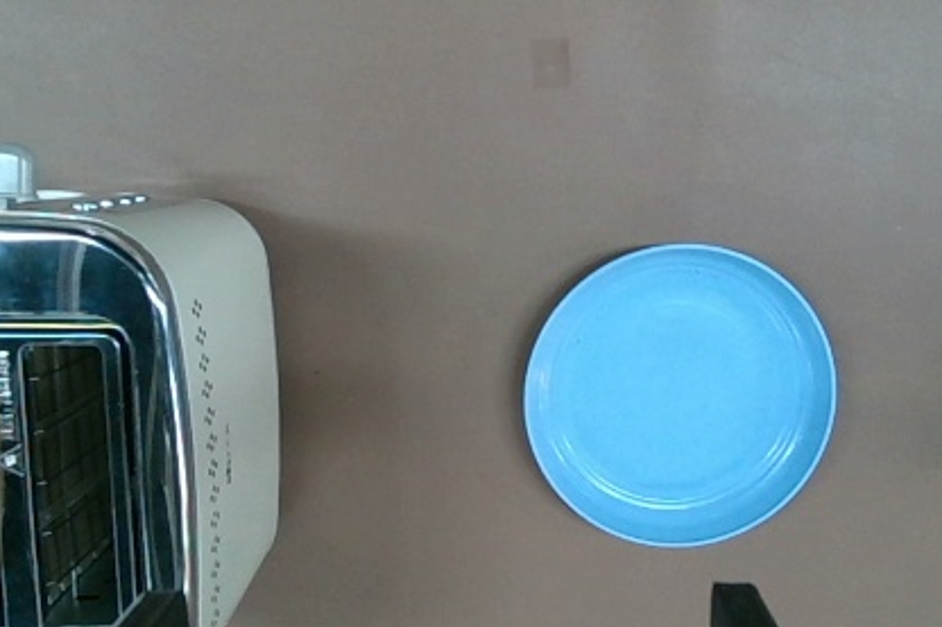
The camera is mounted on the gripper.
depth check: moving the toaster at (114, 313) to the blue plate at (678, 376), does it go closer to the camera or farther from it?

Farther

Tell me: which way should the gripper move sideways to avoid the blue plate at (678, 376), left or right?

Left

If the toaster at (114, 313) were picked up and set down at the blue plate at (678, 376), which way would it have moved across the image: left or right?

Right

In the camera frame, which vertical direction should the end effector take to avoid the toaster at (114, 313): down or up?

Down

